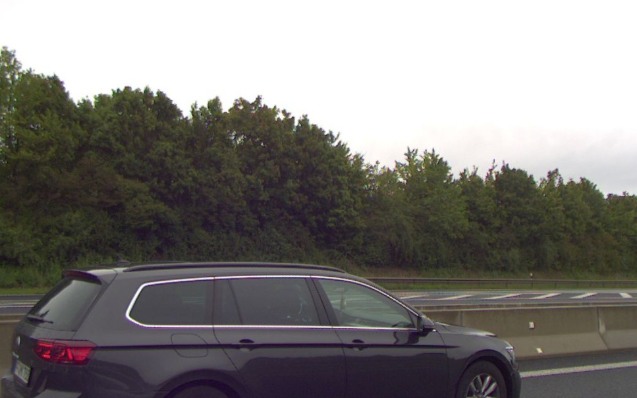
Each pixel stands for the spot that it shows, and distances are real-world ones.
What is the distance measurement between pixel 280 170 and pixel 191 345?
146ft

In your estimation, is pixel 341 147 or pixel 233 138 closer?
pixel 233 138

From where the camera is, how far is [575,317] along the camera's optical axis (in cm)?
1199

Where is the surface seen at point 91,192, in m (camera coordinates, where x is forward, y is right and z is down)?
(35.27, -12.70, -0.40)

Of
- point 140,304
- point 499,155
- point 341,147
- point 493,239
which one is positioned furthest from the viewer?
point 499,155

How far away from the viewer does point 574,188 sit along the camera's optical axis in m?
78.2

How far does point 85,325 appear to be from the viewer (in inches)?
154

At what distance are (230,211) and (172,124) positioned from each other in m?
6.58

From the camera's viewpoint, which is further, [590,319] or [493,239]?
[493,239]

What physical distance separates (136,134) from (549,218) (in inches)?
1880

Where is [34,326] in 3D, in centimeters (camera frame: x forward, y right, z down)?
(375, -173, 74)

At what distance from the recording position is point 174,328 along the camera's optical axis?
4.24 m

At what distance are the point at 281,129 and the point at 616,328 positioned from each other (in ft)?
122

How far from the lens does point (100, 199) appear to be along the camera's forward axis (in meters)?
36.6

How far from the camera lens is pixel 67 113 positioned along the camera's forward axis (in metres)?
38.3

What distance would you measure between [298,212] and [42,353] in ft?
147

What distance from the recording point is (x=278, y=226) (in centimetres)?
4629

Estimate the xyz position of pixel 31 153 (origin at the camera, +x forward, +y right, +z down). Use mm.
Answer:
(34078, -15582, -2423)

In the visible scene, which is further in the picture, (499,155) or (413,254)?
(499,155)

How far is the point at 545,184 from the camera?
76627 mm

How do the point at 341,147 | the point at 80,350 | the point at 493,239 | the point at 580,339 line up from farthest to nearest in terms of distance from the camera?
1. the point at 493,239
2. the point at 341,147
3. the point at 580,339
4. the point at 80,350

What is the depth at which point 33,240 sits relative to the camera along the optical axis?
33.7m

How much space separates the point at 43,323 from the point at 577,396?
6.00 meters
